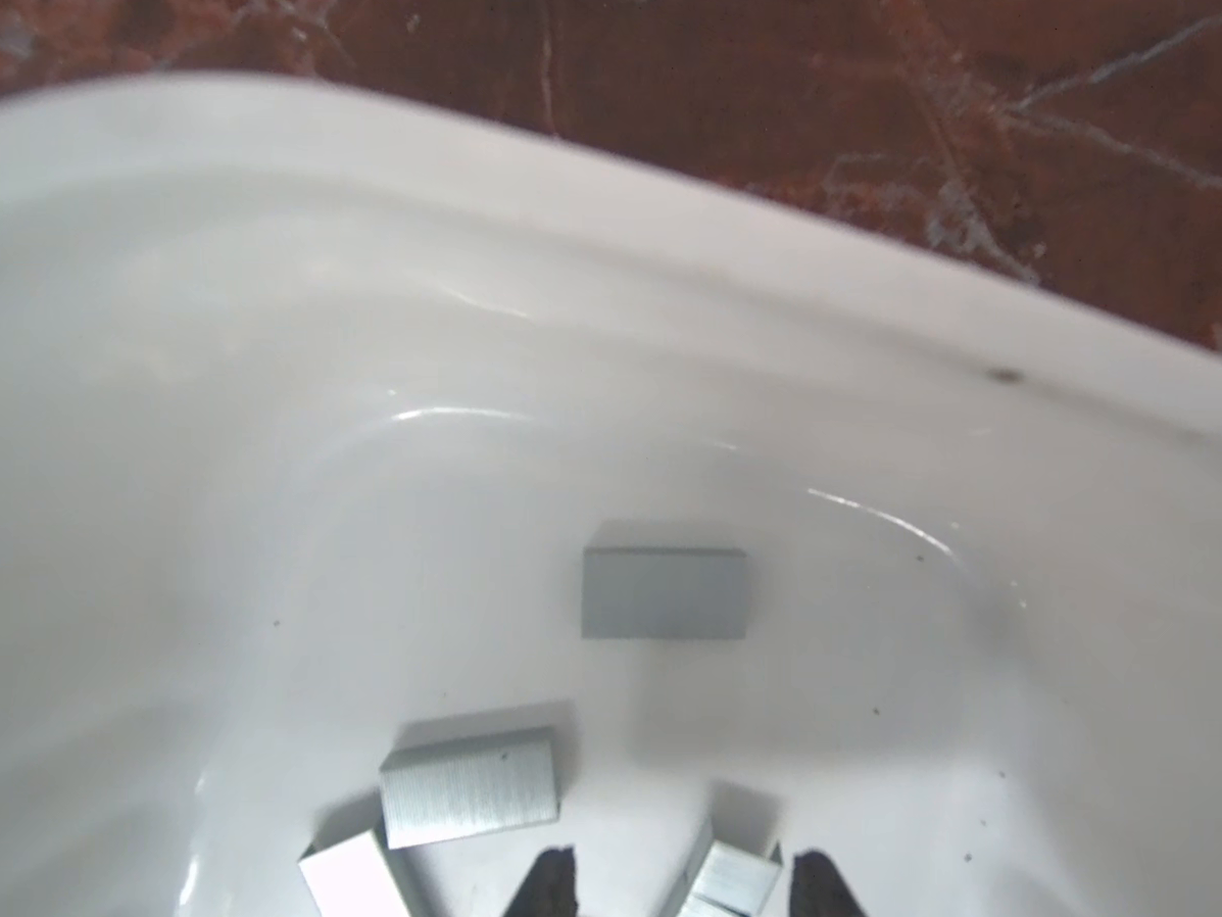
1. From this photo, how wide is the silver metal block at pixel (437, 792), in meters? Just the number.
0.015
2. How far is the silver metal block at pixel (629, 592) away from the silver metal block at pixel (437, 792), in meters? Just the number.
0.042
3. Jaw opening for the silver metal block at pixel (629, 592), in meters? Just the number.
0.014
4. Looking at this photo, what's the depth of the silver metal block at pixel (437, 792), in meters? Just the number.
0.109
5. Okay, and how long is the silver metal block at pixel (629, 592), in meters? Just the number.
0.027
